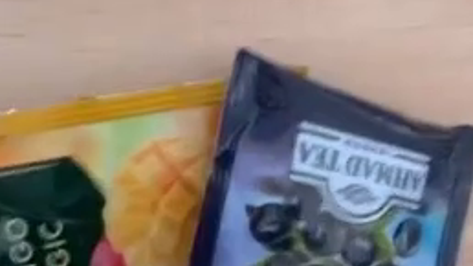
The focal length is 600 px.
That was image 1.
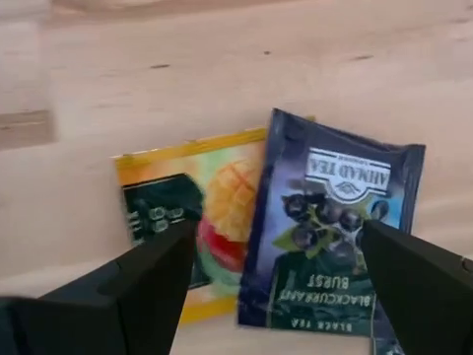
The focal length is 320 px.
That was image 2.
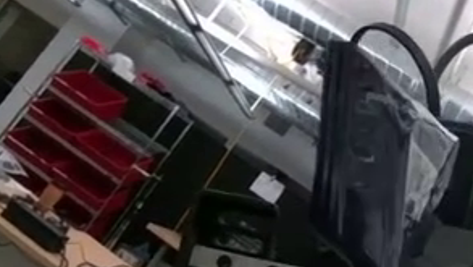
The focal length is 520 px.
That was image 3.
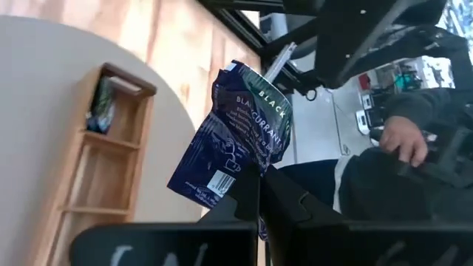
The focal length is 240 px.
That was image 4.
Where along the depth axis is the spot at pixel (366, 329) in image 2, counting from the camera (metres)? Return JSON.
{"answer_m": 0.122}
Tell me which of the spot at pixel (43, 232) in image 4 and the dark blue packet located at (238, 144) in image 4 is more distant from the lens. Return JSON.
{"answer": "spot at pixel (43, 232) in image 4"}
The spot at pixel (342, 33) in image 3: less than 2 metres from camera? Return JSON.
{"answer": false}
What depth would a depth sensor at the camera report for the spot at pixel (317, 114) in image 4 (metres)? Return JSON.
{"answer_m": 3.134}
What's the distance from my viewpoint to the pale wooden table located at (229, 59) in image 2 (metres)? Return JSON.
{"answer_m": 0.125}
